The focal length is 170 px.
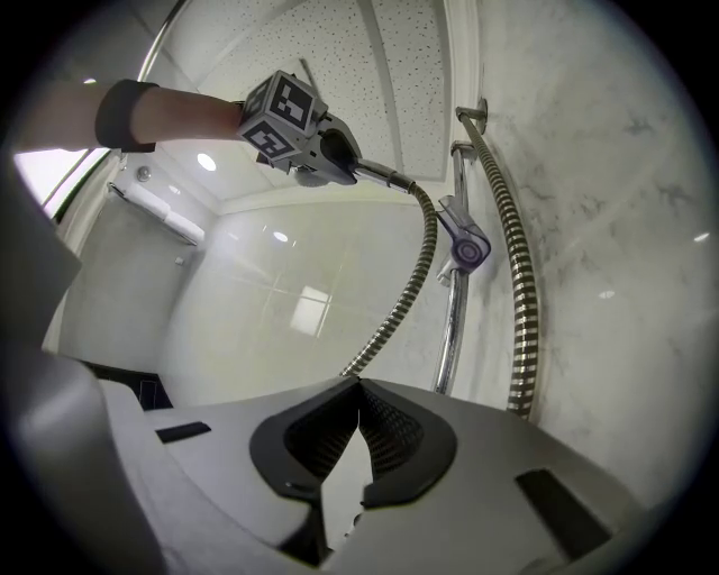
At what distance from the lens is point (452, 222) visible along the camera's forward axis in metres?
0.172

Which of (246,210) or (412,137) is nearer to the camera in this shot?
(412,137)

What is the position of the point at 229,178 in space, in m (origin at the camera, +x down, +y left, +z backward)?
(-0.600, 0.696, -0.658)

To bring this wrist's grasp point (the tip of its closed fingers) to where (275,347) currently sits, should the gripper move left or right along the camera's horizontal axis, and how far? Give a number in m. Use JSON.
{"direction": "left", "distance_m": 0.259}

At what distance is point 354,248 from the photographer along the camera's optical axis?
52.6 cm

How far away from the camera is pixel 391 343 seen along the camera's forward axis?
1.325ft

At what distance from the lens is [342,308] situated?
468mm

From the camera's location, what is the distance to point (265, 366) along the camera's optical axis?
465 millimetres

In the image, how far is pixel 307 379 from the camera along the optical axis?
42.3 cm

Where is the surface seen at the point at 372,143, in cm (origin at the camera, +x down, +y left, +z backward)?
(-44.5, -3.1, -41.1)

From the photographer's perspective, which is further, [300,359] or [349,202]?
[349,202]

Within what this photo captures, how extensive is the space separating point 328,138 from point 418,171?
1.261ft

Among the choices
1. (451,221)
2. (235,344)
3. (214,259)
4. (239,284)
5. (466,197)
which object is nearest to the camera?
(451,221)

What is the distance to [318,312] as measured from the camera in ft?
1.580

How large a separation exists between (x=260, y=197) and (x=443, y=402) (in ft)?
3.439

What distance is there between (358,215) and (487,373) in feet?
1.890

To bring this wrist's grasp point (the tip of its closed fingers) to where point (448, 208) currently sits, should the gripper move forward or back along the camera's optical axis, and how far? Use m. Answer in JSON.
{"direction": "forward", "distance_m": 0.068}

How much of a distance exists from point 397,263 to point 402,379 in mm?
305

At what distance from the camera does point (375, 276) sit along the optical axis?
1.557ft

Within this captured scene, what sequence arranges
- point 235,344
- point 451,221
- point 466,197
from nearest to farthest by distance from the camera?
1. point 451,221
2. point 466,197
3. point 235,344

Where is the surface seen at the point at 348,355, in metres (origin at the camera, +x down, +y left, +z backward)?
(0.164, 0.034, -0.419)

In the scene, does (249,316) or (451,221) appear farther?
(249,316)

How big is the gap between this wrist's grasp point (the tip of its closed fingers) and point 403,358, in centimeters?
31.6

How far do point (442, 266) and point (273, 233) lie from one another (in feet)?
2.298

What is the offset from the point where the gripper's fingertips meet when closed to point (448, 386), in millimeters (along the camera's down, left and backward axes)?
(43, -95, -41)

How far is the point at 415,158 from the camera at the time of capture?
1.392 ft

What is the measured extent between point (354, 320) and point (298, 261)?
0.301m
